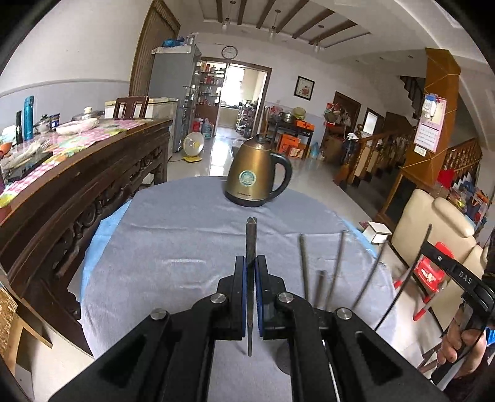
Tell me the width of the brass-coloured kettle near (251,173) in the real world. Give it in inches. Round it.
9 inches.
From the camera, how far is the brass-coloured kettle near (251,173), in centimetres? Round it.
59 centimetres.
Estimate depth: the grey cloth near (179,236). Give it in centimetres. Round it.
45 centimetres.
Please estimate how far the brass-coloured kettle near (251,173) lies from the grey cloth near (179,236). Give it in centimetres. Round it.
29 centimetres.
